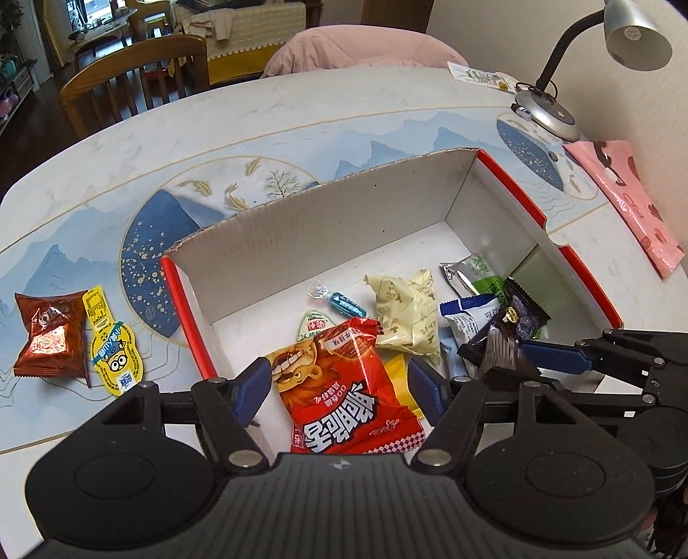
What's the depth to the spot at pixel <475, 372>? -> It's about 22.4 cm away.
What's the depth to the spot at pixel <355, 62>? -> It's about 62.9 cm away.
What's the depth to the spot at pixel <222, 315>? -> It's about 26.1 cm away.
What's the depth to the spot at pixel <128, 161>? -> It's about 35.5 cm away.
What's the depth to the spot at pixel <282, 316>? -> It's about 27.4 cm away.
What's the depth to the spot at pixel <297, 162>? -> It's about 37.2 cm away.
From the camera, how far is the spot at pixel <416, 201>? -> 28.5 cm.
